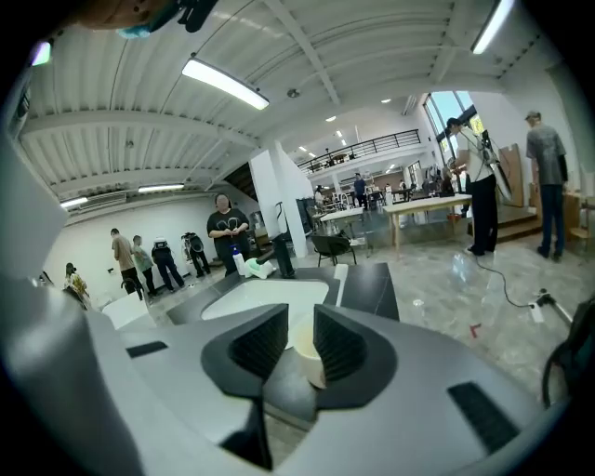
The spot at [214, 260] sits 4345 mm from the camera.
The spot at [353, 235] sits 2359 mm from the camera.
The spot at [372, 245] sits 2307 mm from the camera.
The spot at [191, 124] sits 1457 mm from the camera.
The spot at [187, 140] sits 1845 mm from the camera.
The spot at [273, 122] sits 2219 mm from the camera.
